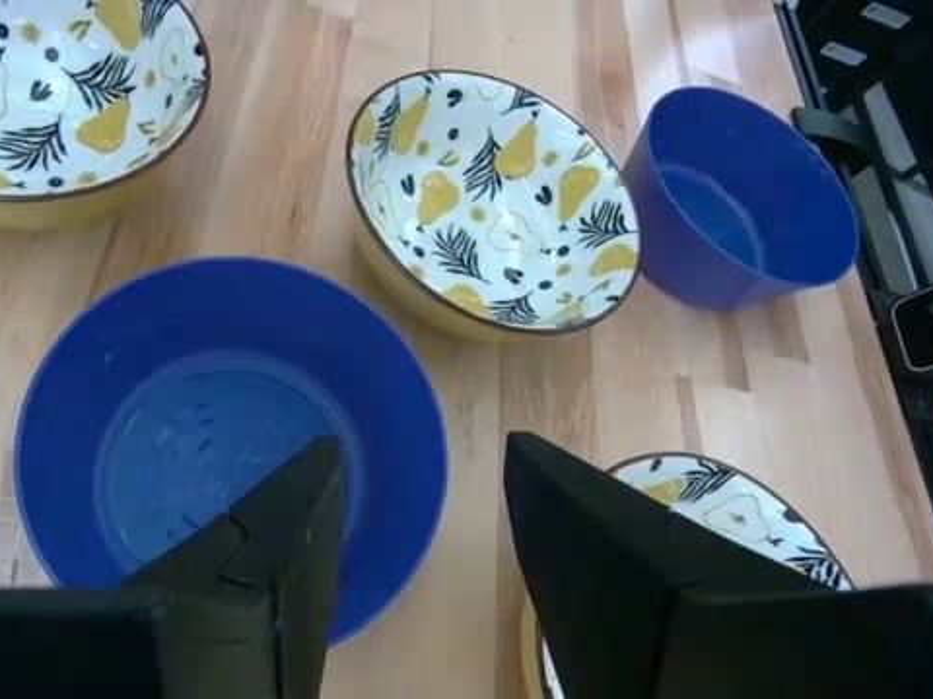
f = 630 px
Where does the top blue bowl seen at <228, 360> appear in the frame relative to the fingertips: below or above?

The top blue bowl seen at <228, 360> appears above the fingertips in the frame.

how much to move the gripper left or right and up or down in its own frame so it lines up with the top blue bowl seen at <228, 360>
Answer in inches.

Shift 2.5 in left and 1.0 in down.

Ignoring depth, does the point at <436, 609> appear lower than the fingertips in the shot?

Yes.

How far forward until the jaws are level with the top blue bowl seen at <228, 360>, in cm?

11.7 cm in the pointing direction.

